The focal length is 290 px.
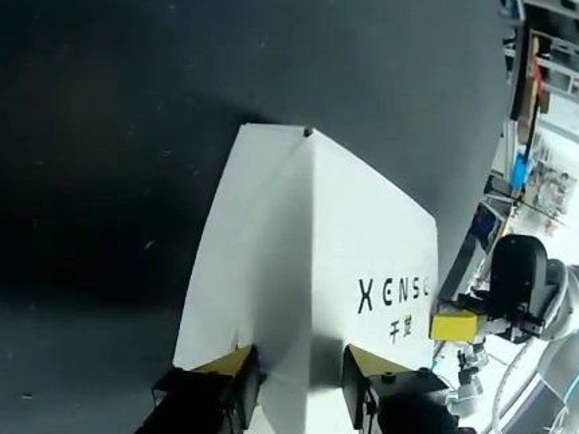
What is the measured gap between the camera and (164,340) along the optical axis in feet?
0.44

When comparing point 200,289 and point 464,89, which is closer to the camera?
point 200,289

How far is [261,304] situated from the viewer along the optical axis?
107 mm

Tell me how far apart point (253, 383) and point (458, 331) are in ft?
0.61

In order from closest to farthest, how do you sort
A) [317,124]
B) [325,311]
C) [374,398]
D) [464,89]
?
[374,398]
[325,311]
[317,124]
[464,89]

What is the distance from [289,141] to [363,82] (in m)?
0.10

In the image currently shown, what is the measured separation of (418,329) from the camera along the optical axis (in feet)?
0.63

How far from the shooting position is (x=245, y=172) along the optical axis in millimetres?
118

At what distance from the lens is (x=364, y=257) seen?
126mm

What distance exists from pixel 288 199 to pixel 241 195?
2.4 cm

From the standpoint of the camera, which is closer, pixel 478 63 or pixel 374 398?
pixel 374 398

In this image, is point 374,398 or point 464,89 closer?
point 374,398

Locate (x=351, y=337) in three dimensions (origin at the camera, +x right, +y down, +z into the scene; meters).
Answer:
(0.027, 0.053, 0.116)

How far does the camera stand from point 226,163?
126 millimetres

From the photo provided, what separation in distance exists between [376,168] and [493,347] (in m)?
3.88

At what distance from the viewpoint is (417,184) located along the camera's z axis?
27.9 cm

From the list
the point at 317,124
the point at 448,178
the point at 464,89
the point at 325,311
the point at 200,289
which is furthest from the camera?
the point at 448,178

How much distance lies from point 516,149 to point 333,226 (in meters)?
1.74

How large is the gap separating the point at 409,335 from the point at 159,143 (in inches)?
7.55

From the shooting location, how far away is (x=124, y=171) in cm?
9.5

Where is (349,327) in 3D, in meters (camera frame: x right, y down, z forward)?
(0.026, 0.048, 0.114)

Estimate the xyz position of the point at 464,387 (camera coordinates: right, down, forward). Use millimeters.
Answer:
(880, 834, 1030)

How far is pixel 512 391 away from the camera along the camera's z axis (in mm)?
2478
